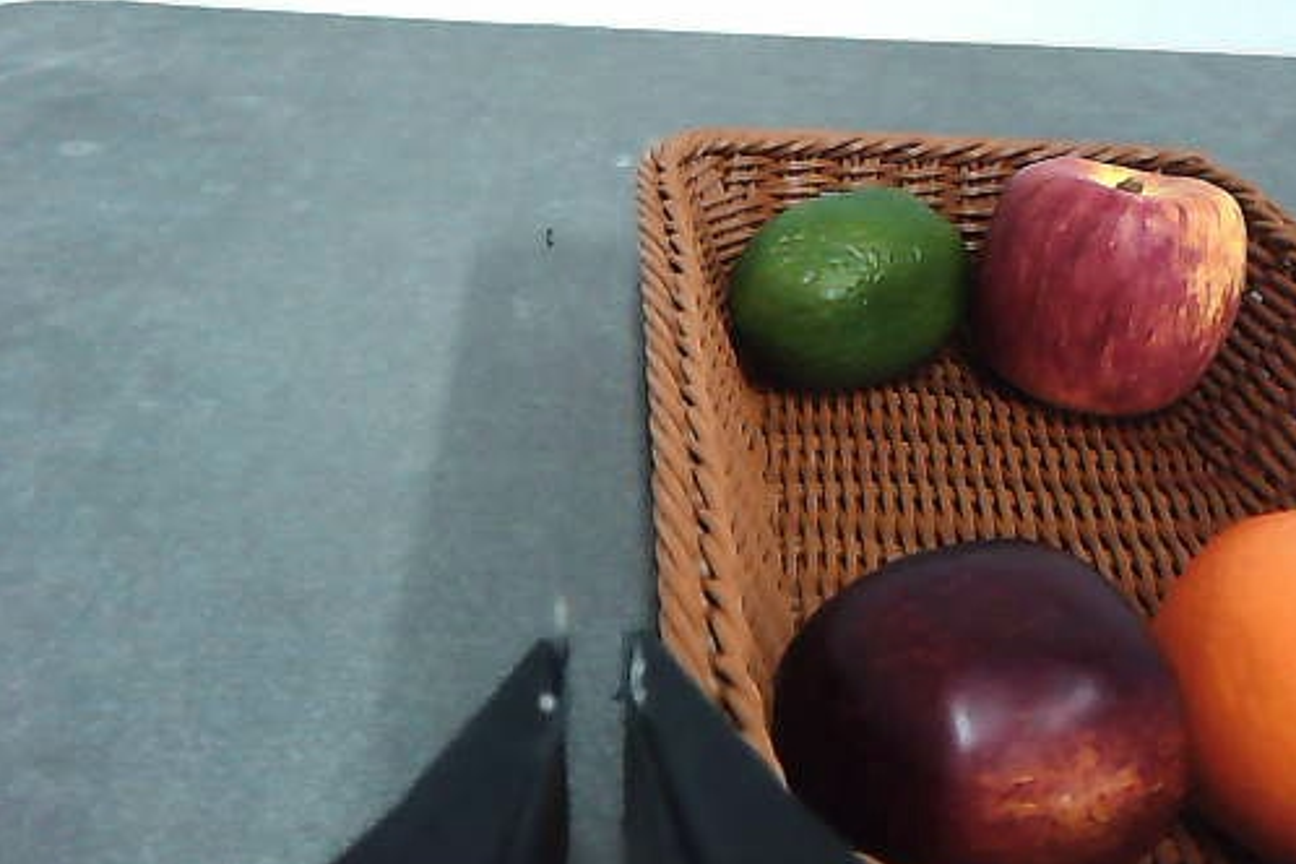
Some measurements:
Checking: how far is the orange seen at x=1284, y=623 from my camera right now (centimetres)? Along the camera's viewing axis, the orange seen at x=1284, y=623 is 20.9 centimetres out.
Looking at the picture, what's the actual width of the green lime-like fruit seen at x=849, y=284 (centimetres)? A gripper closing on the green lime-like fruit seen at x=849, y=284 needs an opening of about 7.1 centimetres.
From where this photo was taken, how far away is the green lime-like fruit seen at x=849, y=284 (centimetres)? The green lime-like fruit seen at x=849, y=284 appears at a camera distance of 33.0 centimetres.
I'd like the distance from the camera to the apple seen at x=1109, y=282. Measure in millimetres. From the viewpoint of this photo, the apple seen at x=1109, y=282 is 319 millimetres away.
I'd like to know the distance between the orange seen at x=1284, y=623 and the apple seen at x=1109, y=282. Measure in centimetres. The direct distance between the orange seen at x=1284, y=623 and the apple seen at x=1109, y=282 works out to 13.1 centimetres.
